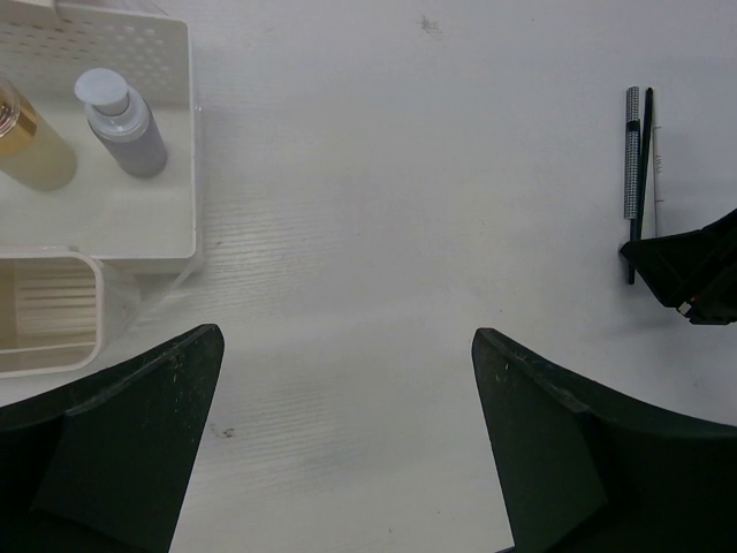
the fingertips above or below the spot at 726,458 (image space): above
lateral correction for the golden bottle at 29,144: left by 6.4 in
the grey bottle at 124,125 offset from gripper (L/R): left by 4.4 in
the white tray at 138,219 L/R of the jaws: left
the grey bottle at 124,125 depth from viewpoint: 8.5 in
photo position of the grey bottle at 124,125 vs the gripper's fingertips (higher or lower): higher
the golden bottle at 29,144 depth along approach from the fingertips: 4.4 in
